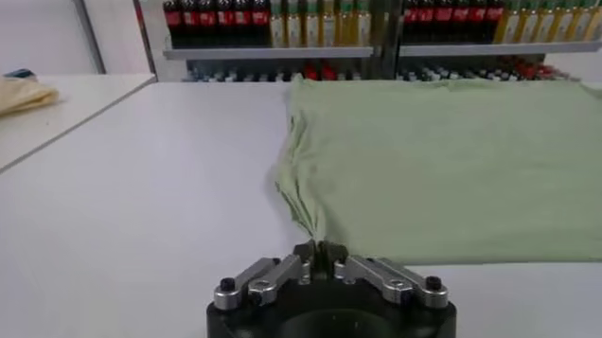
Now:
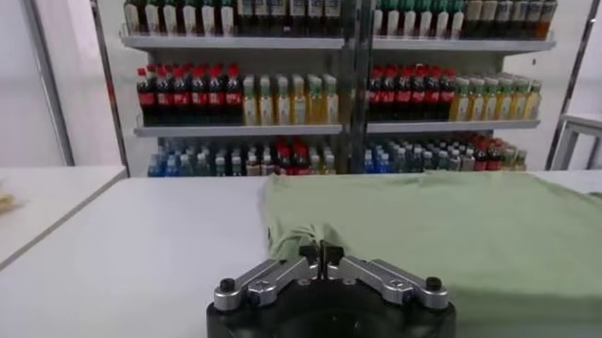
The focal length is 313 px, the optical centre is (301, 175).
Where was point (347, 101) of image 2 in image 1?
[380, 21]
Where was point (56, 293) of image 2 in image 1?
[98, 160]
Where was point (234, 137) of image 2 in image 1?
[261, 61]
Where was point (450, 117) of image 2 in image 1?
[495, 39]
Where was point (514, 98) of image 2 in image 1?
[576, 15]
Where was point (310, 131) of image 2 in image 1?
[340, 54]
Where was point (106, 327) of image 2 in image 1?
[140, 182]
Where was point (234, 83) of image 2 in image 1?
[260, 1]
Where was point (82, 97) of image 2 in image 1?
[112, 22]
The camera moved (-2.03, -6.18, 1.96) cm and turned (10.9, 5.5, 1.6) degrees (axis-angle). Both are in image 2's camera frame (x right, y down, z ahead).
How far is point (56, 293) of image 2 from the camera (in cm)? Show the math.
Match in image 1: (98, 160)
Lens distortion: small
Without the rotation = (98, 160) rotated by (-10.9, -5.5, -1.6) degrees = (50, 228)
Disparity in y = 228 - 293 = -65 px
Pixels from centre = 228 - 175 = 53 px
Depth = (focal length × move down - pixels from centre × move ahead) / disparity = (313 × (-6.18) - 53 × 1.96) / (-65) = (-1934.34 - 103.88) / (-65) = -2038.22 / (-65) = 31.4 cm
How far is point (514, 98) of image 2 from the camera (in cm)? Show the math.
Match in image 1: (576, 15)
Lens distortion: small
Without the rotation = (576, 15) rotated by (-10.9, -5.5, -1.6) degrees = (507, 86)
Disparity in y = 86 - 98 = -12 px
Pixels from centre = 86 - 175 = -89 px
Depth = (focal length × move down - pixels from centre × move ahead) / disparity = (313 × (-6.18) - (-89) × 1.96) / (-12) = (-1934.34 - (-174.44)) / (-12) = -1759.9 / (-12) = 146.7 cm
